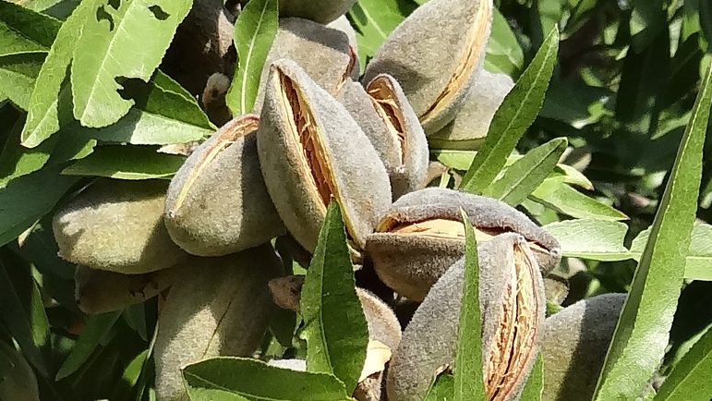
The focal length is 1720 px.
[request] What's the z-distance of point 202,189 from the camera?
[A] 26.6 in
[B] 12.7 in
[reply] B
[request] Is point 436,87 nearer to the point the photo was taken from than the narrow lance-shaped leaf located at 332,306?
[A] No
[B] Yes
[reply] A
[request] From where this photo was taken, how far away is the green almond husk located at 317,158?
[A] 7.1 in
[B] 12.6 in
[reply] B
[request] Between the narrow lance-shaped leaf located at 332,306 and the green almond husk located at 317,158, what's the distance?
[A] 1.2 in
[B] 1.8 in
[reply] B
